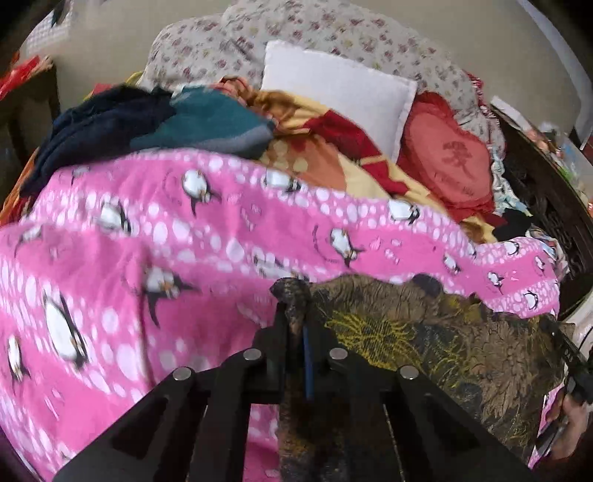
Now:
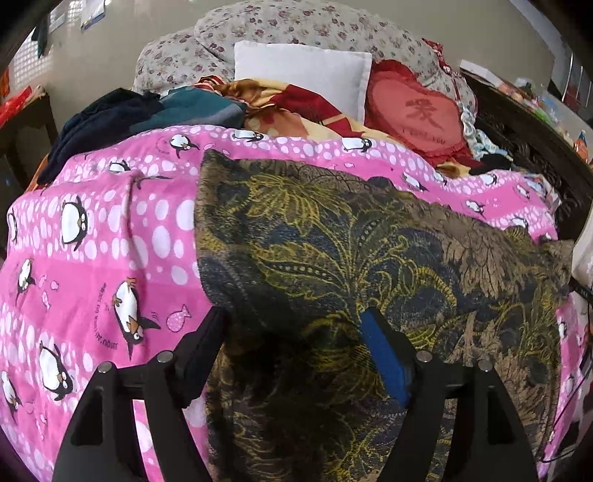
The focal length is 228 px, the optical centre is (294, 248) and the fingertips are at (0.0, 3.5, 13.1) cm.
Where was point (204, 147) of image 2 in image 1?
[228, 199]
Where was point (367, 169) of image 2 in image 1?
[412, 249]
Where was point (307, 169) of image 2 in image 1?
[373, 287]
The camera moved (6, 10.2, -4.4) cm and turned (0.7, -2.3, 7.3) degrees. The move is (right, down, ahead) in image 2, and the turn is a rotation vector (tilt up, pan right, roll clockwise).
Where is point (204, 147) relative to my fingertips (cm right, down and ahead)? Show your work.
Match in image 1: (228, 199)
Lens distortion: too large to triangulate
Estimated depth ≈ 28.4 cm
Right of the camera ≈ -12.9 cm
Down from the camera ≈ -14.5 cm
From the fingertips = (right, down, depth) - fingertips = (-12.9, -14.5, 28.4) - (0.0, 3.5, 13.1) = (-12.9, -18.0, 15.3) cm
Between the fingers? no
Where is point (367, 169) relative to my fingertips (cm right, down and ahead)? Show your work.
Match in image 1: (412, 249)
Lens distortion: too large to triangulate
Estimated depth ≈ 31.4 cm
Right of the camera ≈ 10.9 cm
Down from the camera ≈ -11.9 cm
From the fingertips = (right, down, depth) - fingertips = (10.9, -11.9, 31.4) - (0.0, 3.5, 13.1) = (10.9, -15.4, 18.3) cm
Between the fingers? no
